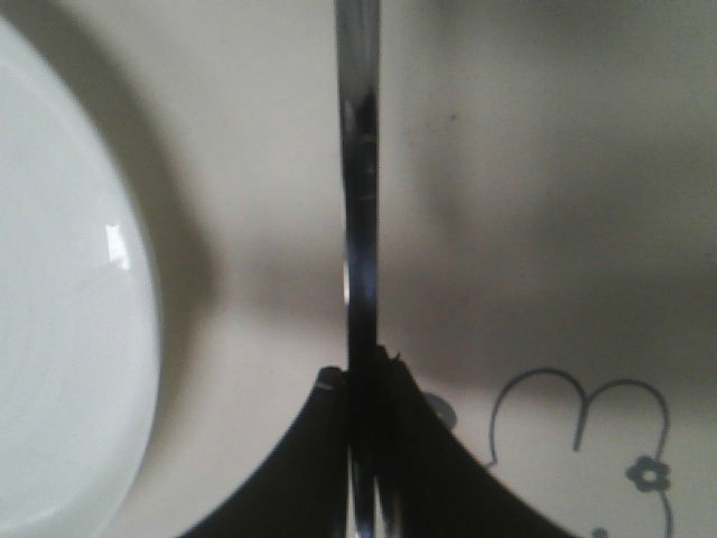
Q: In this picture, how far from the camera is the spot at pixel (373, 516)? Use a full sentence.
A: From the lens, the spot at pixel (373, 516) is about 0.119 m away.
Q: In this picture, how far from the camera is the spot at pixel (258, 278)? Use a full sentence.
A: From the lens, the spot at pixel (258, 278) is about 0.157 m away.
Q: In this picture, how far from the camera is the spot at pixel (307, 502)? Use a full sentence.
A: From the lens, the spot at pixel (307, 502) is about 0.068 m away.
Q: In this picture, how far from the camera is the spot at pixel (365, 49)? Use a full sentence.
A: From the lens, the spot at pixel (365, 49) is about 0.098 m away.
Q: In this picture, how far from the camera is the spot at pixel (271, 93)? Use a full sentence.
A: From the lens, the spot at pixel (271, 93) is about 0.148 m away.
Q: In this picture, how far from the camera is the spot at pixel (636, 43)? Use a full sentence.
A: From the lens, the spot at pixel (636, 43) is about 0.137 m away.
